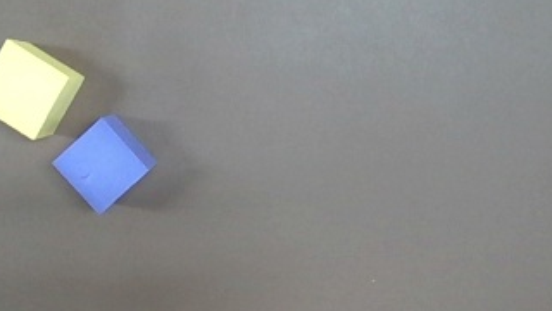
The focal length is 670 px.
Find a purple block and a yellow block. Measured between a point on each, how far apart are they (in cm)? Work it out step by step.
Purple block: at (107, 159), depth ≈ 56.8 cm
Yellow block: at (26, 90), depth ≈ 55.6 cm
Offset in the image plane ≈ 8.7 cm
Depth offset = 56.8 - 55.6 = 1.2 cm
Total distance = √(offset in the image plane² + depth offset²) = √(8.7² + 1.2²) = 8.8 cm
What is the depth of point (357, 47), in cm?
60.9
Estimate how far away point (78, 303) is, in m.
0.653
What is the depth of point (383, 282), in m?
0.649
